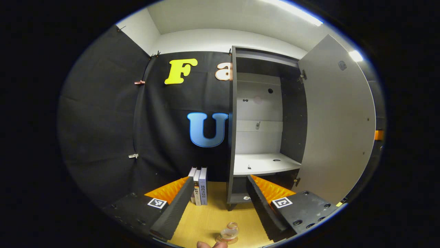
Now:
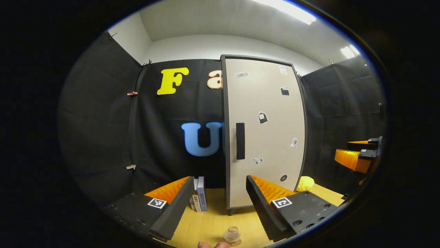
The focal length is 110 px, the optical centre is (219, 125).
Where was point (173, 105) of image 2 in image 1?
[180, 95]
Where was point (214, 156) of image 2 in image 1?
[218, 148]
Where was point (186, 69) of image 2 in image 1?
[195, 60]
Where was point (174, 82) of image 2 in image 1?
[182, 72]
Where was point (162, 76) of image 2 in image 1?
[170, 67]
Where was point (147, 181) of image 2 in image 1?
[149, 171]
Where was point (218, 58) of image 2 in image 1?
[227, 50]
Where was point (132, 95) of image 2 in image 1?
[139, 84]
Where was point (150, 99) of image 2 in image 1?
[157, 88]
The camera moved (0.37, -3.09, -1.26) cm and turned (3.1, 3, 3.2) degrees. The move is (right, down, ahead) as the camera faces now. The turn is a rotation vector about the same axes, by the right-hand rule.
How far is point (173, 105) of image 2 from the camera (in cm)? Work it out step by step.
Same point in image 1: (180, 95)
Lens distortion: too large to triangulate
Estimated depth ≈ 85.6 cm
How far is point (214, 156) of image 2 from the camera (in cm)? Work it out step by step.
Same point in image 1: (218, 148)
Lens distortion: too large to triangulate
Estimated depth ≈ 85.3 cm
